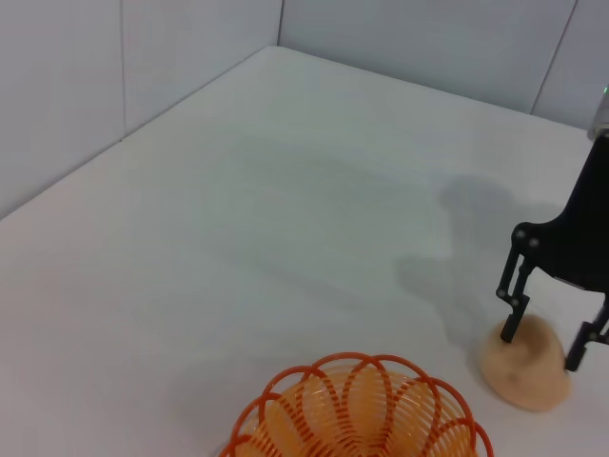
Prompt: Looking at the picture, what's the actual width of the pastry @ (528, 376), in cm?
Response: My estimate is 5.6 centimeters.

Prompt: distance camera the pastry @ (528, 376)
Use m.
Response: About 0.391 meters.

